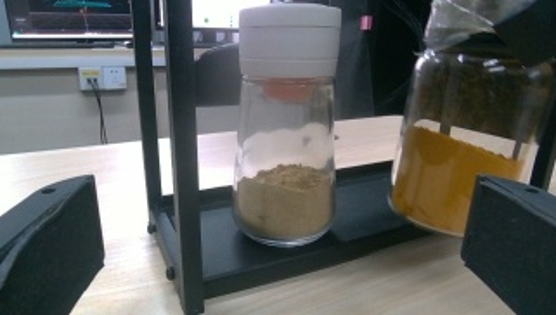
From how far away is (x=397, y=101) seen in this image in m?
1.708

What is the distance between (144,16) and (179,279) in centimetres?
16.6

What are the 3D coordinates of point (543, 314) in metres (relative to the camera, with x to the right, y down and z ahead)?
(0.053, 0.032, 0.080)

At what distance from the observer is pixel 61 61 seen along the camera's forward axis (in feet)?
4.494

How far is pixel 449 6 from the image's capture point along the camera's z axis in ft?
0.732

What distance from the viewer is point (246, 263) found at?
0.755 ft

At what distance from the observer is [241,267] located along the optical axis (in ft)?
0.736

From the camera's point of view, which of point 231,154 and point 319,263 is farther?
point 231,154

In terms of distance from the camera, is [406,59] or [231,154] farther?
[406,59]

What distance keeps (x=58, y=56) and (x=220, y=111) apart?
2.266ft

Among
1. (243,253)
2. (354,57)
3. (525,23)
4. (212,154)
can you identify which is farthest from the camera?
(354,57)

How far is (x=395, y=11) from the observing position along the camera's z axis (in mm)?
1680

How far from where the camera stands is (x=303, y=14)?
19.7cm

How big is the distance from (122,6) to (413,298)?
1931 millimetres

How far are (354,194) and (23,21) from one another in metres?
1.822

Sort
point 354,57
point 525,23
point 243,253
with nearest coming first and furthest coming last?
point 525,23 → point 243,253 → point 354,57

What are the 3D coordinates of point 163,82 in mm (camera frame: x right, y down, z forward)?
(-499, -328, 1606)

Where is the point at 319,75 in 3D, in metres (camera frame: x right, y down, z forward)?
(0.023, -0.046, 0.214)

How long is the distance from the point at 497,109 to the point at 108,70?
1529 millimetres

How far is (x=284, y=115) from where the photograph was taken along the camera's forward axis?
0.221 metres

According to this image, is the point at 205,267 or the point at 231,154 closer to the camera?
the point at 205,267

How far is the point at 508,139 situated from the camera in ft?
0.723

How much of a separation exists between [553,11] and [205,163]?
1.206 ft
